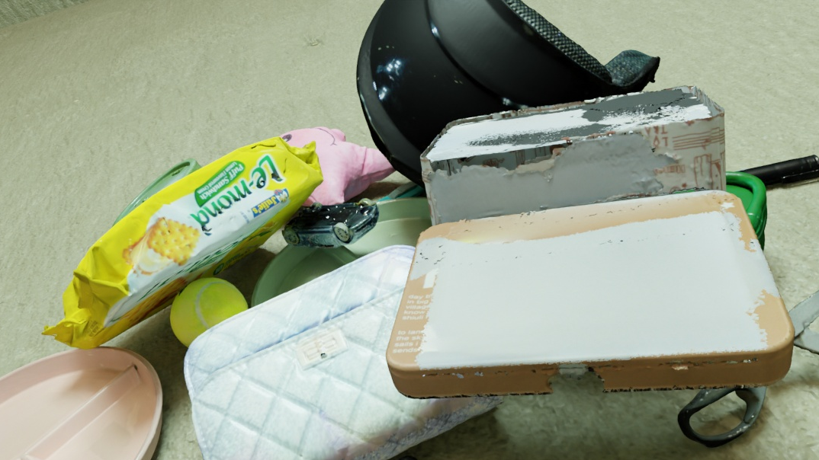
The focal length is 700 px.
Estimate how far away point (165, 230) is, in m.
0.58
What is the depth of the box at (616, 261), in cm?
40.4
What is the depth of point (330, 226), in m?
0.63
